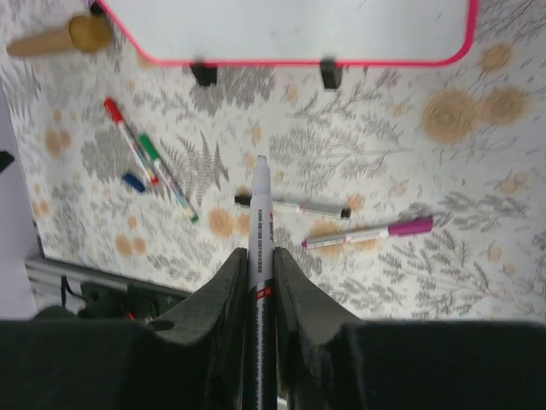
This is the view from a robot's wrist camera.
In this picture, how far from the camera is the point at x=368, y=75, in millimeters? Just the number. 350
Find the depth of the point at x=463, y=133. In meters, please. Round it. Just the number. 0.32
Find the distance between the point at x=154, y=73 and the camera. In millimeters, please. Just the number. 474
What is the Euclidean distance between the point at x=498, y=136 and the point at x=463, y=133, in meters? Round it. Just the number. 0.03
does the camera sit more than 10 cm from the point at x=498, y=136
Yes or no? Yes
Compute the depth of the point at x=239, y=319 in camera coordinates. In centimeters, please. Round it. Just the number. 10
